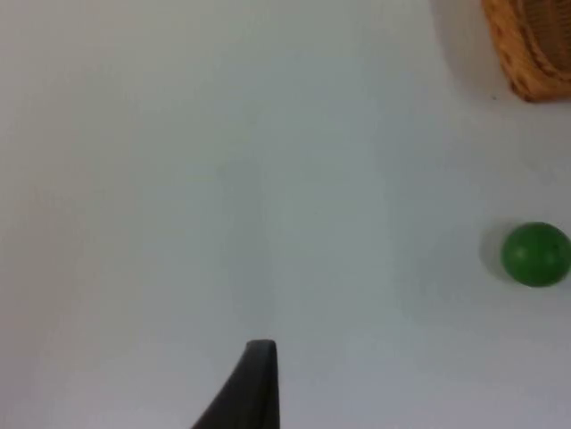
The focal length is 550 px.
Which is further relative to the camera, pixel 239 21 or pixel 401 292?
pixel 239 21

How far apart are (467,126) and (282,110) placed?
13.9 cm

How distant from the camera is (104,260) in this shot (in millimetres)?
361

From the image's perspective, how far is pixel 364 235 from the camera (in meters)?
0.381

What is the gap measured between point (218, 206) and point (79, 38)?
0.166m

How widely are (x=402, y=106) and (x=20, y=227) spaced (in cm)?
28.1

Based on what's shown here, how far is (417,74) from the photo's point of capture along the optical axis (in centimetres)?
42.1

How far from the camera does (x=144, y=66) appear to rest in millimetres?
406

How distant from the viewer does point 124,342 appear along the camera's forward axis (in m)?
0.346

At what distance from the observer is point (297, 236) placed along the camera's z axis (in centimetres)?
37.7

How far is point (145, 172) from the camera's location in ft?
1.251

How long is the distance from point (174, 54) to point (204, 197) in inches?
4.56

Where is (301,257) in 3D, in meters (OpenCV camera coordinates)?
(0.008, 0.023, 0.372)

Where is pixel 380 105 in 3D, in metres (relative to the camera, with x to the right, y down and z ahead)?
(0.069, -0.089, 0.411)

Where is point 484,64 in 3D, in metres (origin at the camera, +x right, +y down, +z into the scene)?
(0.151, -0.123, 0.427)

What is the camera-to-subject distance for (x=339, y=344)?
357 millimetres

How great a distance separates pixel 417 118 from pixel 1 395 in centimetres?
33.4

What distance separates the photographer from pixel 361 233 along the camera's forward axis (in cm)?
38.1

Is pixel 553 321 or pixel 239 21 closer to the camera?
pixel 553 321

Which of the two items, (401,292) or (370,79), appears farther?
(370,79)

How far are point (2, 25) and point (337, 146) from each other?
0.264 m
